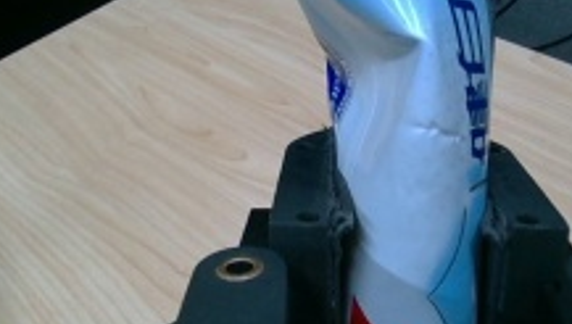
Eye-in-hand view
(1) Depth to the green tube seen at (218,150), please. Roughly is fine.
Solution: can't see any green tube
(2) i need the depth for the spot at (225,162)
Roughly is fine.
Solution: about 0.43m
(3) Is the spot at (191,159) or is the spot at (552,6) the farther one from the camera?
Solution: the spot at (552,6)
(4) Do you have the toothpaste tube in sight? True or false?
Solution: true
